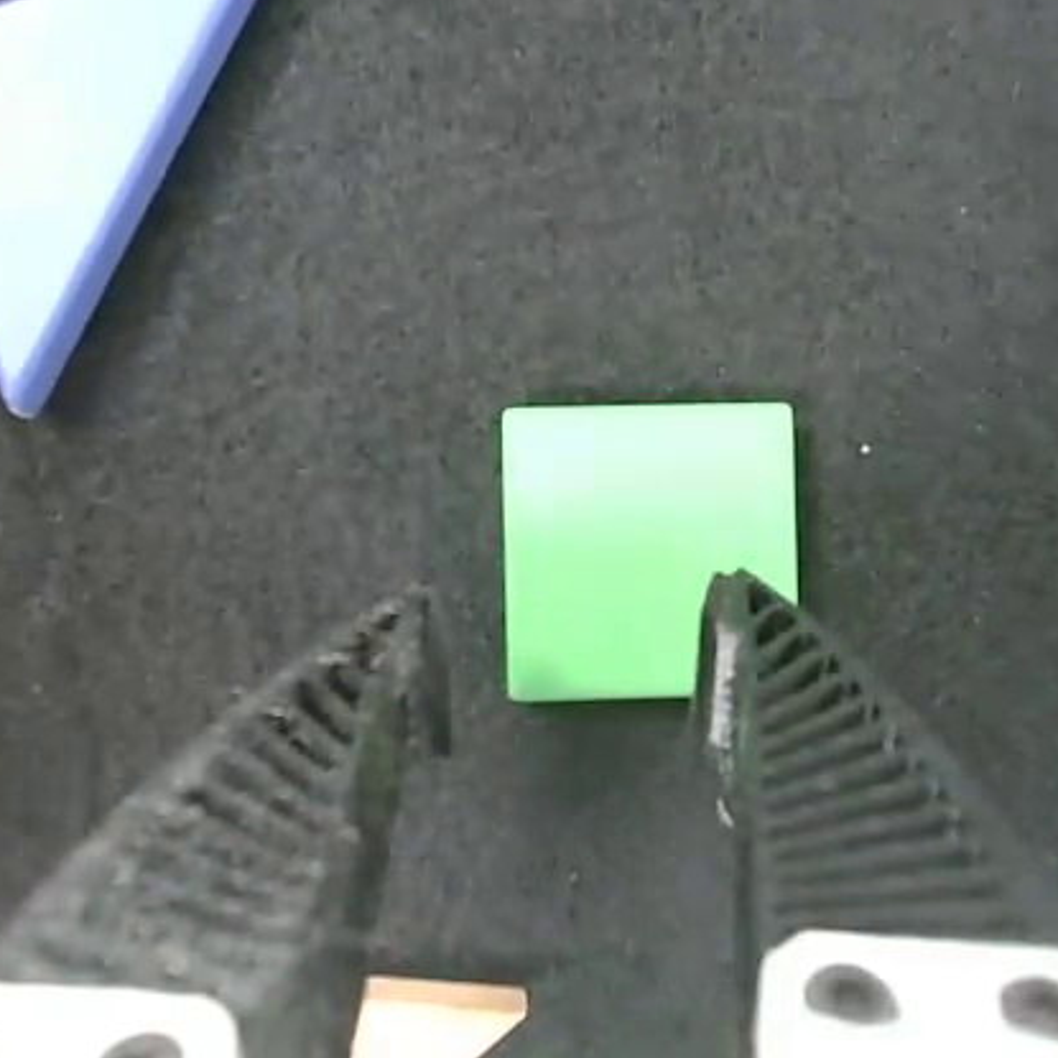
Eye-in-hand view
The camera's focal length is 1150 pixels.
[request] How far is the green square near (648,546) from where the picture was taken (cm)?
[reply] Estimated at 14.0 cm.
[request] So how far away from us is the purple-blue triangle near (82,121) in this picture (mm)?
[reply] Estimated at 141 mm.
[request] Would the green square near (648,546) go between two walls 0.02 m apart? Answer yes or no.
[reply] no
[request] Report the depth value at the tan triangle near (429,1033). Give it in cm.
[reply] I'd say 14.0 cm.
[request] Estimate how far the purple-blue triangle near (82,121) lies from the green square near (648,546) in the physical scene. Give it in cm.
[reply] ~8.6 cm
